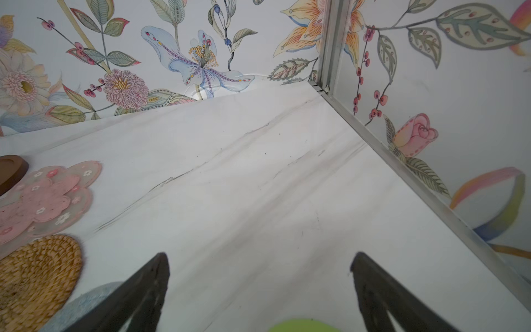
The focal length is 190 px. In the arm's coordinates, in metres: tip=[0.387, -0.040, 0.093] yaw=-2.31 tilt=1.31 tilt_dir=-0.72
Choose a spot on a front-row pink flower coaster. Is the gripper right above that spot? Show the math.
Front-row pink flower coaster: pixel (47, 202)
Where the gripper would land: (265, 307)
Error right in the image: about -0.282 m
Error up in the image: about 0.110 m
Image right, in the arm's axes = (cos(yaw), sin(yaw)) = (cos(-2.31), sin(-2.31)) = (-0.674, -0.739)
Image up, in the arm's axes = (-sin(yaw), cos(yaw)) = (0.739, -0.674)
Move = error right * image right + error up * image up = -0.282 * (-0.674, -0.739) + 0.110 * (0.739, -0.674) = (0.271, 0.134) m
Target = tip + move = (0.387, -0.040) + (0.271, 0.134) = (0.658, 0.094) m
Length of the move = sqrt(0.271^2 + 0.134^2) = 0.302 m
Lined up (within 0.02 m)? 0.302 >= 0.02, so no
